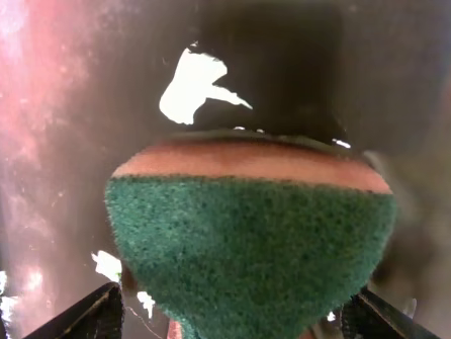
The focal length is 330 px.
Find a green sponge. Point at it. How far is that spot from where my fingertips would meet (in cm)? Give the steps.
Where the fingertips would meet: pixel (230, 301), depth ≈ 9.5 cm
Green sponge: pixel (251, 252), depth ≈ 6.1 cm
Ahead = object depth - fingertip depth = 6.1 - 9.5 = -3.4 cm
Right of the fingertips ≈ 0.4 cm
Down from the fingertips ≈ -2.2 cm
Distance = √(ahead² + right² + down²) = √((-3.4)² + 0.4² + (-2.2)²) = 4.1 cm
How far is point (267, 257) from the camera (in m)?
0.061
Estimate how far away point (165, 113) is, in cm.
8.3
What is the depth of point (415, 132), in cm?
7.9
